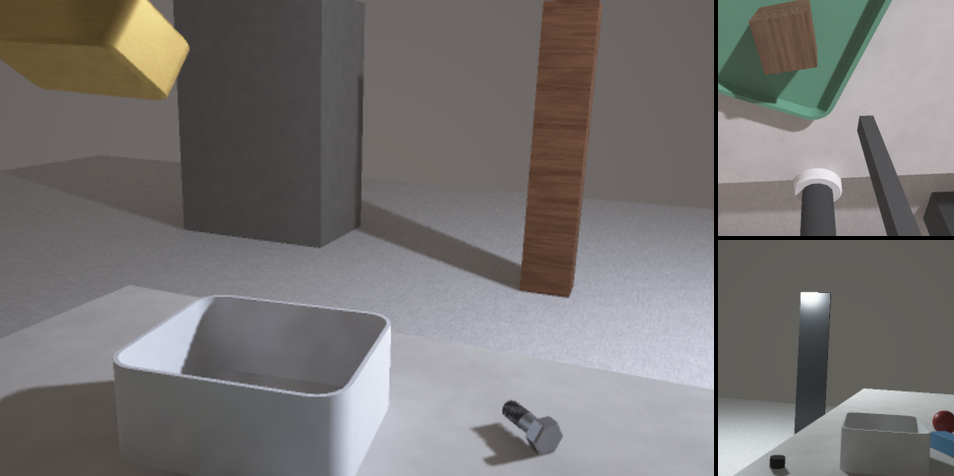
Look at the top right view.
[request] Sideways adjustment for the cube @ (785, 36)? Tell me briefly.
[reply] About 6 mm left, I think.
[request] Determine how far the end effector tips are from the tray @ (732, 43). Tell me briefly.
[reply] Something like 185 mm.
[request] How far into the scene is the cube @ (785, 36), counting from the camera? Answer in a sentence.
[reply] It's about 226 mm away.
